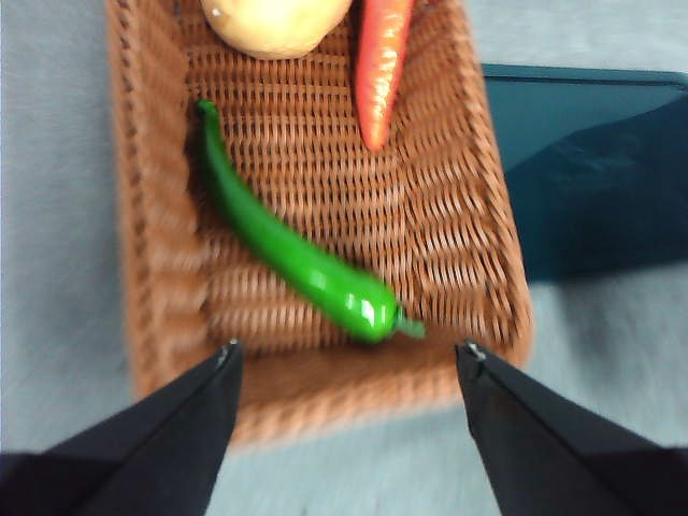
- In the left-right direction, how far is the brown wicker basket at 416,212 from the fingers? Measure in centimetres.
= right 4.1
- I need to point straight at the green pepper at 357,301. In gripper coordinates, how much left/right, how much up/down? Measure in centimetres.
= right 0.3 / down 3.8
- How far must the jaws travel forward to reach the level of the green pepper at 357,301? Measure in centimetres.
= 11.4
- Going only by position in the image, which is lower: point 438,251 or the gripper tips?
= the gripper tips
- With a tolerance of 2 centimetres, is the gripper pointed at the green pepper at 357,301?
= no
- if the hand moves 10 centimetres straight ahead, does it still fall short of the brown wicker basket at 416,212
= yes
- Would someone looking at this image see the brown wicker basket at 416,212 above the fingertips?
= yes
